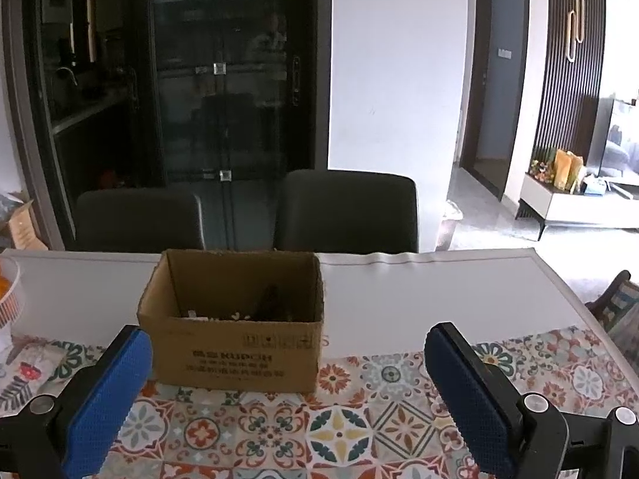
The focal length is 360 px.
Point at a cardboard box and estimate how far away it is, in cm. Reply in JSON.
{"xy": [232, 323], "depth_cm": 41.1}
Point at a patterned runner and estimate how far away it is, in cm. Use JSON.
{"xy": [329, 441], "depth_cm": 41.5}
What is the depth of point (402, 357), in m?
0.54
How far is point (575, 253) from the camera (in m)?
2.02
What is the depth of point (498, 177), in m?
3.15
